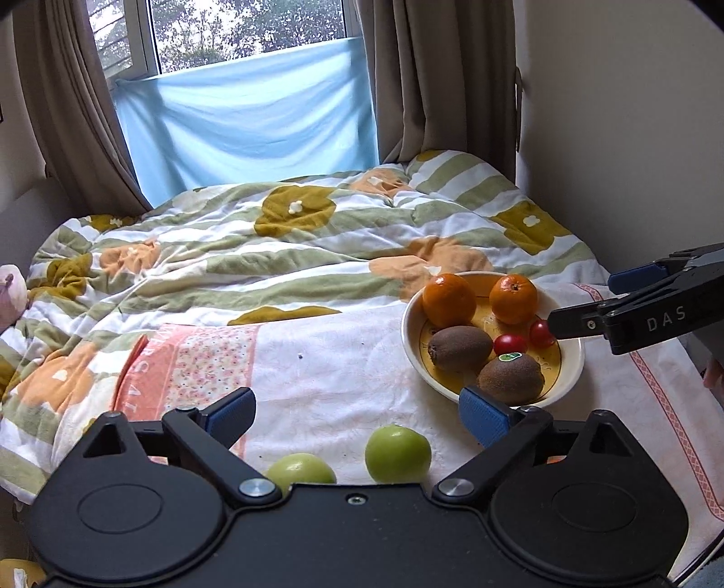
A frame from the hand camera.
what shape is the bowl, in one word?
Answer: round
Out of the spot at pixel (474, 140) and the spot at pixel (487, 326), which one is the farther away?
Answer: the spot at pixel (474, 140)
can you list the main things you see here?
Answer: there's a black gripper, a bowl of fruit, two green fruits, a bed with a floral cover, curtains and a window.
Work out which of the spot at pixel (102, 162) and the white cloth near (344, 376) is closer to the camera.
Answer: the white cloth near (344, 376)
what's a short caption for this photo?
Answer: robot gripper in a bedroom
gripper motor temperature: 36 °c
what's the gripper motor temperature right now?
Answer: the gripper motor is at 36 °c.
